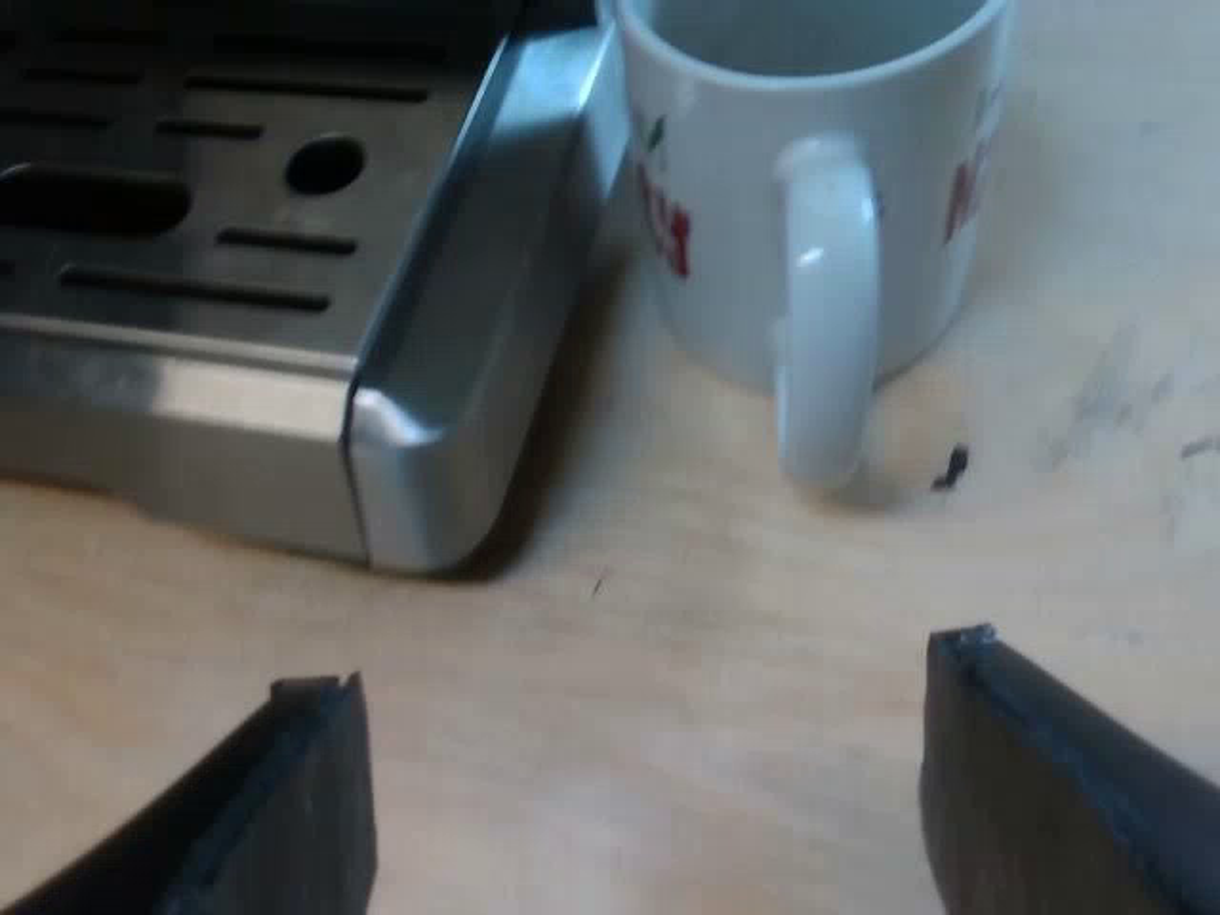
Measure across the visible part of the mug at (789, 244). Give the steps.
True size ~ 7.5 cm
Edges: (650, 244), (973, 244)
Size in pixels = 973 - 650 = 323 px
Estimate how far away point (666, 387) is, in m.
0.299
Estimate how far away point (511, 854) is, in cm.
23.9
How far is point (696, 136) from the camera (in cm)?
23.1
